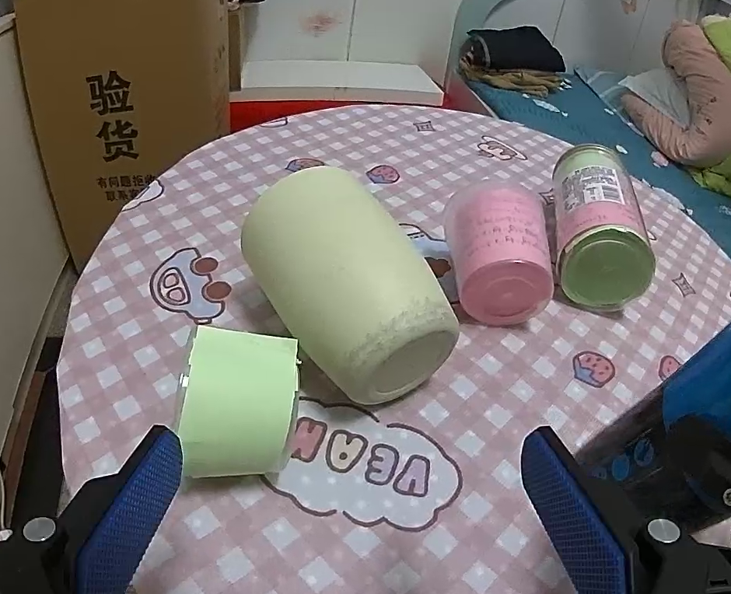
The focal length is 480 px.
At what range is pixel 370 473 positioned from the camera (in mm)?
208

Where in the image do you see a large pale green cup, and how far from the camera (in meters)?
(348, 288), 0.200 meters

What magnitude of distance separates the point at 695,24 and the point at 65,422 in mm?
1919

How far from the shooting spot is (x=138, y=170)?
1006mm

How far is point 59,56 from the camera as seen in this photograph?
763 millimetres

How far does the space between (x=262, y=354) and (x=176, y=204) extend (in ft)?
0.694

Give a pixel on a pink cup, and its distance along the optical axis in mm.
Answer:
(499, 256), 249 mm

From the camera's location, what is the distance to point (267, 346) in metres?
0.183

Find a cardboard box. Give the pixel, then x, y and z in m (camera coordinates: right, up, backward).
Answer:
[134, 97], at (-0.495, 0.433, -0.880)

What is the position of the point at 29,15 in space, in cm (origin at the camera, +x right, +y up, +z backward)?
(-69.0, 58.7, -67.4)

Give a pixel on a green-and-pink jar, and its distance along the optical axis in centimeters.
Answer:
[604,229], 26.3 centimeters

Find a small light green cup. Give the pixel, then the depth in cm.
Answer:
(239, 404), 16.6 cm

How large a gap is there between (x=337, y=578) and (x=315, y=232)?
0.151 m

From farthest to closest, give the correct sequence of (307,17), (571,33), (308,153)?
(571,33), (307,17), (308,153)

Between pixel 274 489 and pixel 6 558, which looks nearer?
pixel 6 558

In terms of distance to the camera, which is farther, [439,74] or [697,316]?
[439,74]

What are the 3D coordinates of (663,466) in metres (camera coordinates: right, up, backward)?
(0.095, -0.053, -0.123)

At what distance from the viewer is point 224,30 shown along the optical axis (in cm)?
101.9

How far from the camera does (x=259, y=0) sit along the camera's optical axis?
4.137ft

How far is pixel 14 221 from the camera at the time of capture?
0.845 metres

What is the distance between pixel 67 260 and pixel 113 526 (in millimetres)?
1350

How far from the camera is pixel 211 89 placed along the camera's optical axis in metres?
0.942
